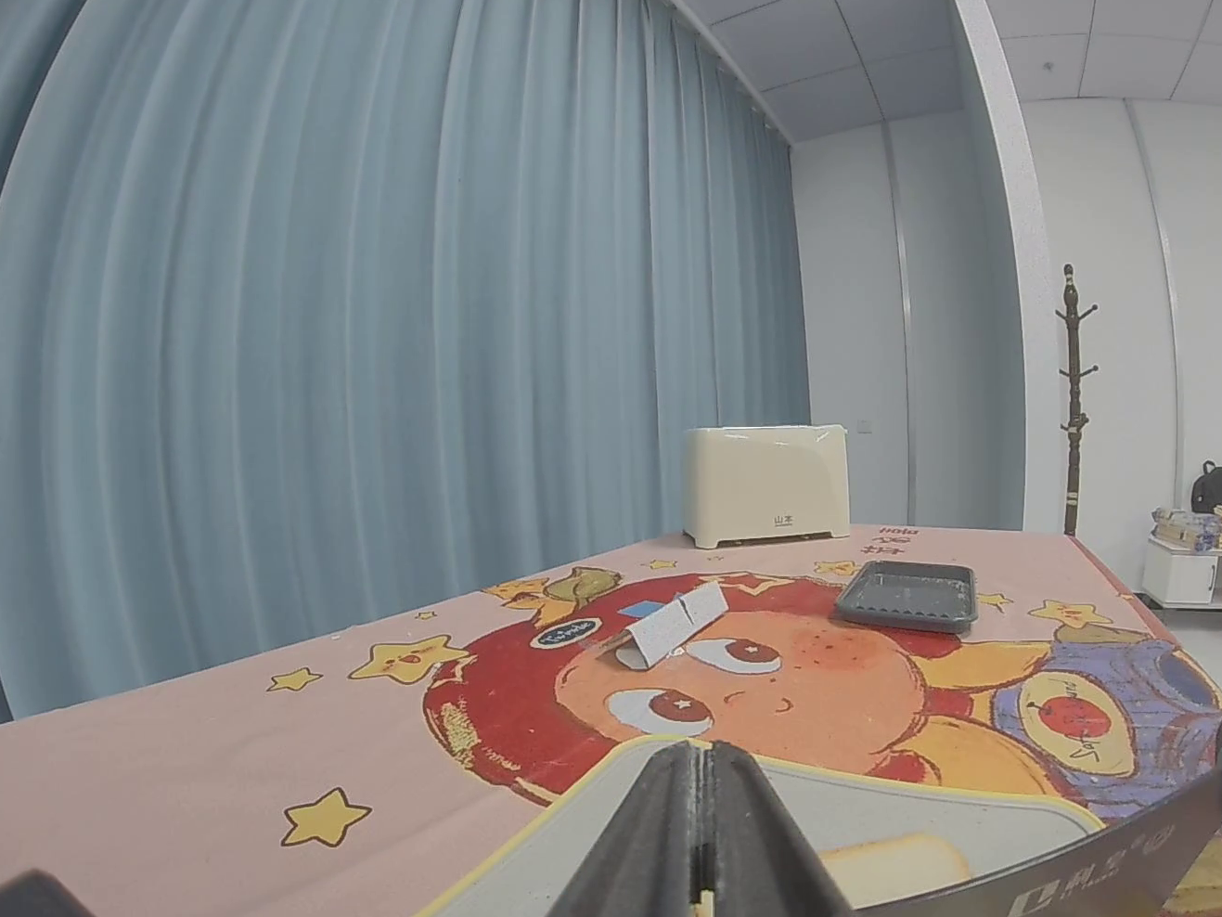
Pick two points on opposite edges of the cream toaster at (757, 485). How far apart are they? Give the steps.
Real span ≈ 23.4 cm
Endpoints: (683, 489), (847, 481)
Span in the image = sqrt((847 - 683)^2 + (489 - 481)^2) = 164 px
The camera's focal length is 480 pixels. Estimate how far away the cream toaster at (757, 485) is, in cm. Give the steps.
Distance = focal length * real span / span in the image = 480 * 23.4 / 164 = 68.5 cm
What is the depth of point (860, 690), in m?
0.252
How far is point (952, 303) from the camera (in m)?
2.363
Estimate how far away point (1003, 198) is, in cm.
131.6
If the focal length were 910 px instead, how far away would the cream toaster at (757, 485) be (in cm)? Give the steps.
Distance = focal length * real span / span in the image = 910 * 23.4 / 164 = 129.8 cm
